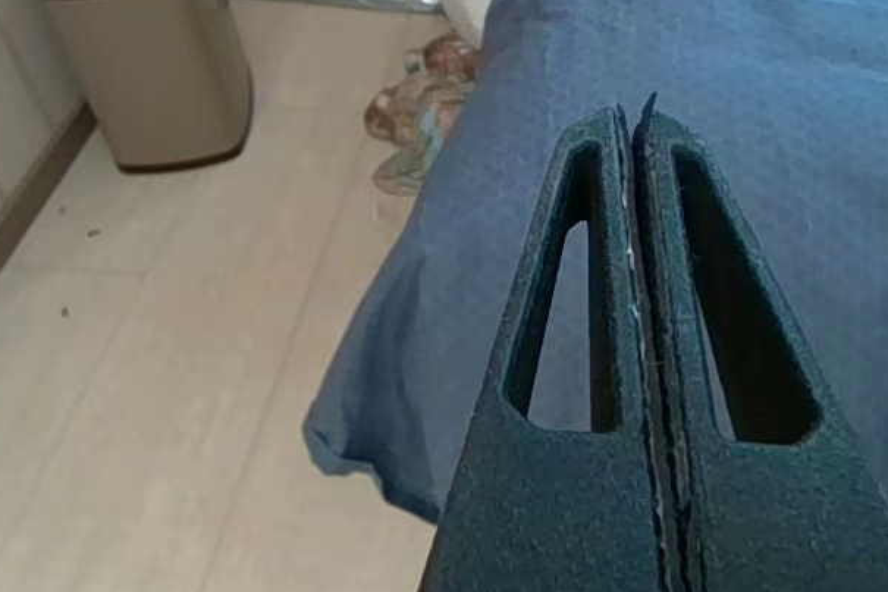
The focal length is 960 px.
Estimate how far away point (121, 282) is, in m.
1.014
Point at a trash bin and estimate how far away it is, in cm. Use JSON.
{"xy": [141, 12], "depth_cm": 99.7}
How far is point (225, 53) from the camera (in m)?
1.107
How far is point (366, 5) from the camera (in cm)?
135.1
